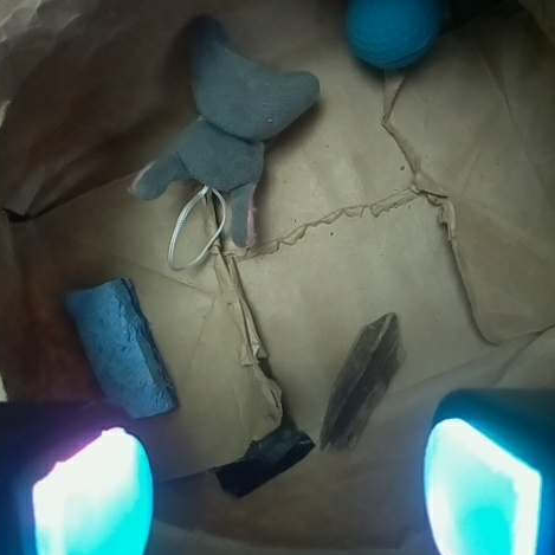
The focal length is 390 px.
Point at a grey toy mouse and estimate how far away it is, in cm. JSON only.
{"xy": [226, 120], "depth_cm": 16.0}
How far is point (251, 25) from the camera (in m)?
0.18
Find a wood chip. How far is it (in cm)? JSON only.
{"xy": [365, 381], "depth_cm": 19.0}
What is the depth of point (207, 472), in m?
0.20
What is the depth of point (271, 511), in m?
0.20
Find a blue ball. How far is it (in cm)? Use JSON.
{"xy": [391, 30], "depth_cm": 15.2}
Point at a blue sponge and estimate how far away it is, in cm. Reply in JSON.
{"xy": [120, 343], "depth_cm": 18.1}
